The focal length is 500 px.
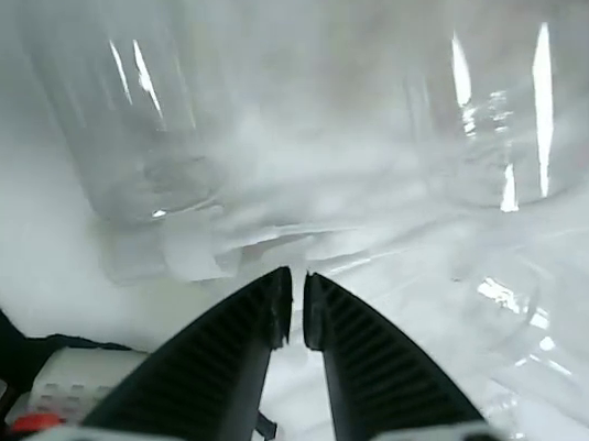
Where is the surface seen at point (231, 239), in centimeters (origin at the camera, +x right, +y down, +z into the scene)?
(-2.1, 0.6, 16.6)

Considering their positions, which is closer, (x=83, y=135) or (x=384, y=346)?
(x=384, y=346)

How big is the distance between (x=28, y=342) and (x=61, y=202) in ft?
0.232

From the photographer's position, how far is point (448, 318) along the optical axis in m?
0.179

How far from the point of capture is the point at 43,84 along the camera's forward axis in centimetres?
15.0

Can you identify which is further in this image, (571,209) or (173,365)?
(571,209)

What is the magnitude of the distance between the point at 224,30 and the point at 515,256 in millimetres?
119

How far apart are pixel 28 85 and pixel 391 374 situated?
0.130 meters

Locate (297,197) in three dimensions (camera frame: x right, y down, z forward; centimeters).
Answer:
(0.1, -0.7, 15.8)

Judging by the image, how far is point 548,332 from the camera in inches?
7.18

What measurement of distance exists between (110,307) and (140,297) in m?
0.013

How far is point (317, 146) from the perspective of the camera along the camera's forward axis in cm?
14.9

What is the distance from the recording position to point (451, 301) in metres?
0.177

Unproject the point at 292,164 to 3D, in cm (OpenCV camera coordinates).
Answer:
(-0.1, -1.7, 15.3)

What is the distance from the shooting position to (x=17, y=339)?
204 millimetres

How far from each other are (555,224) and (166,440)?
0.457 feet

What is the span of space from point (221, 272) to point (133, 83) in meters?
0.062

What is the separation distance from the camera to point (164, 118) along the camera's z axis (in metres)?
0.151

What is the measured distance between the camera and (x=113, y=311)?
0.626ft

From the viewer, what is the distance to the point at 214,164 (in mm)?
156

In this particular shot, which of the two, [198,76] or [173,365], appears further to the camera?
[198,76]
